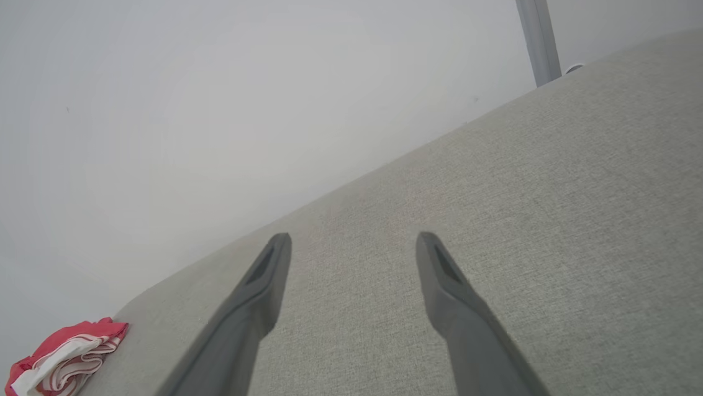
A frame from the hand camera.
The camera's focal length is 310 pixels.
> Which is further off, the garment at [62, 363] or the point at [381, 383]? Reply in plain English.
Of the pair the garment at [62, 363] and the point at [381, 383], the one farther out is the garment at [62, 363].
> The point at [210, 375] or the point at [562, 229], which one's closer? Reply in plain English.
Between the point at [562, 229] and the point at [210, 375], the lens is nearest to the point at [210, 375].
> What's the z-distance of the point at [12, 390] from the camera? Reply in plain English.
The z-distance from the camera to the point at [12, 390] is 42.3 centimeters.
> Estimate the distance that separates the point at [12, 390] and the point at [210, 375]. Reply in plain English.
The distance from the point at [12, 390] to the point at [210, 375] is 65.0 centimeters.
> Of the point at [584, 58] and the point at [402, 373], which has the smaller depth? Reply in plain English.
Measured from the camera, the closer of the point at [584, 58] and the point at [402, 373] is the point at [402, 373].
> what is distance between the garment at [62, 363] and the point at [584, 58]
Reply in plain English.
In the real scene, the garment at [62, 363] and the point at [584, 58] are separated by 97.2 centimeters, point to point.
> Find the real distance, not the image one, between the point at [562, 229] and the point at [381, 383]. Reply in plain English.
The actual distance between the point at [562, 229] and the point at [381, 383] is close to 16.5 centimeters.
